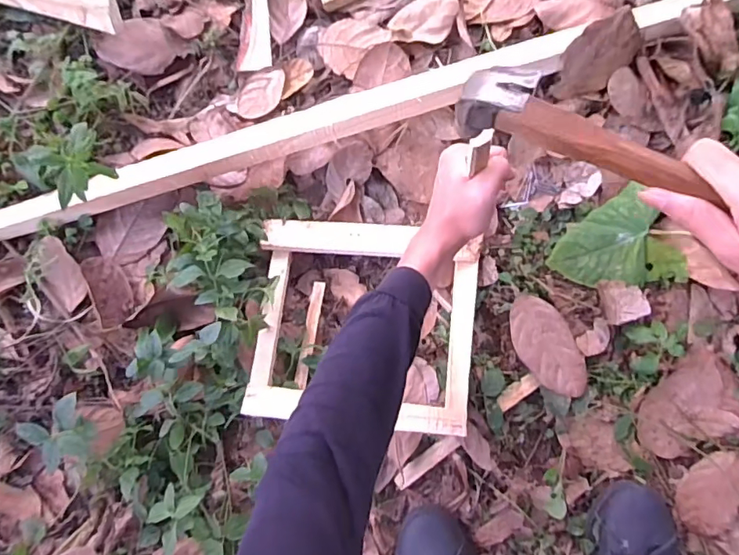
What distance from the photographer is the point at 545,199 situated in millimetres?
667

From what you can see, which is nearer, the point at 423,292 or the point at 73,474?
the point at 423,292

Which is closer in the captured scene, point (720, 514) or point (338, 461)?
point (338, 461)

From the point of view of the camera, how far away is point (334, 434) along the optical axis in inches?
15.59

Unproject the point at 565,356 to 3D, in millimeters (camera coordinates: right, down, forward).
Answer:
(235, 95, 618)

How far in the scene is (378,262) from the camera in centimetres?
69.7

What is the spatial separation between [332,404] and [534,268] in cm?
36.4

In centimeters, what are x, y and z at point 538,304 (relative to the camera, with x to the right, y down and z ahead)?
(20.9, 3.4, 63.8)

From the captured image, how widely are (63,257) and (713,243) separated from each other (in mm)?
681

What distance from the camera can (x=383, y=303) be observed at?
1.488 ft

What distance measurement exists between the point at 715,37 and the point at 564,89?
6.77 inches

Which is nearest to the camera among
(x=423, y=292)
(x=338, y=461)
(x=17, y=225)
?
(x=338, y=461)

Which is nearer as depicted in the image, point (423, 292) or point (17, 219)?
point (423, 292)

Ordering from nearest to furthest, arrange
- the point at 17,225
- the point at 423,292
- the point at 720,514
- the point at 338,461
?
the point at 338,461 → the point at 423,292 → the point at 720,514 → the point at 17,225

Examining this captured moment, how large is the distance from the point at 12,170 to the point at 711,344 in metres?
0.874

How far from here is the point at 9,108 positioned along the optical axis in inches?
26.25

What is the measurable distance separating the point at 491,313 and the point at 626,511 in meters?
0.267

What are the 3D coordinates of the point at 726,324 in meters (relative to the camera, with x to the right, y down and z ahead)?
(0.418, 0.055, 0.605)

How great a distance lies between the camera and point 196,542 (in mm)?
635

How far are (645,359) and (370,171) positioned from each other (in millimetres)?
410

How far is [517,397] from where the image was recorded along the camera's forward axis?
0.637 m

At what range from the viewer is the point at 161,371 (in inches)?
23.52

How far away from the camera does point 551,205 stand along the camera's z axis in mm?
661
